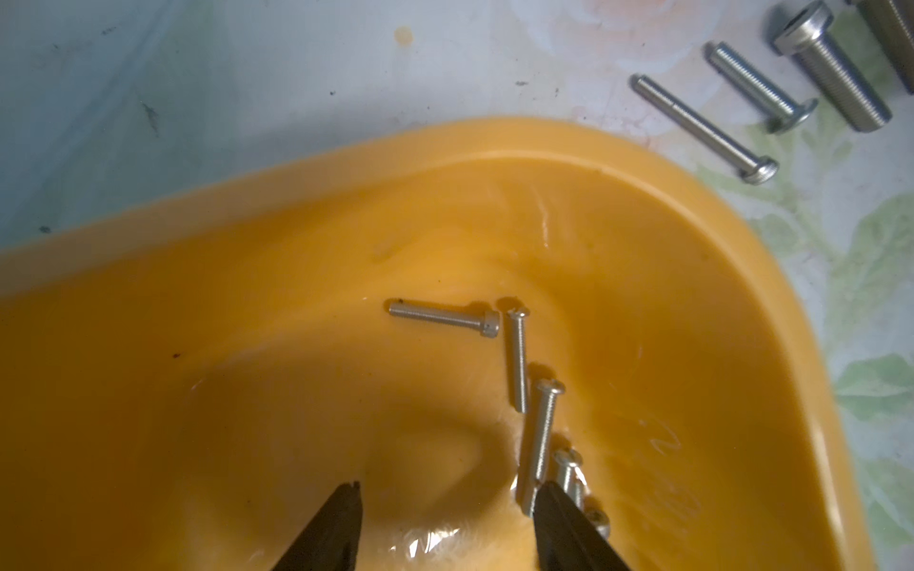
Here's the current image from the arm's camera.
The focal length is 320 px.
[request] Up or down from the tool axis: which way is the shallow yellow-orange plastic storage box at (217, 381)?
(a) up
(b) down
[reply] (a)
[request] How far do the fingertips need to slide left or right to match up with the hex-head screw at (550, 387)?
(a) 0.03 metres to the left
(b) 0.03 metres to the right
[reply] (b)
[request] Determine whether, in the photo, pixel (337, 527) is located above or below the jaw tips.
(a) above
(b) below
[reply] (b)
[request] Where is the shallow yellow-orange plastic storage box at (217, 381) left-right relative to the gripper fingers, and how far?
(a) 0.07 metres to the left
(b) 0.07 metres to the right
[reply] (a)
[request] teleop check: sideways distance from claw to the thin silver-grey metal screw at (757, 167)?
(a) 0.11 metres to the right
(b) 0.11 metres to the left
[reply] (a)
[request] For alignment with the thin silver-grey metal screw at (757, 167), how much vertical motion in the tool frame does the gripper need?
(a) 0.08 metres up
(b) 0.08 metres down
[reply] (a)
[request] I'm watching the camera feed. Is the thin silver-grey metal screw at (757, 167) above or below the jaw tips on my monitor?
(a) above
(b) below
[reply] (a)
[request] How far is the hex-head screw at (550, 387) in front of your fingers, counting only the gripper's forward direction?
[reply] 0.02 metres
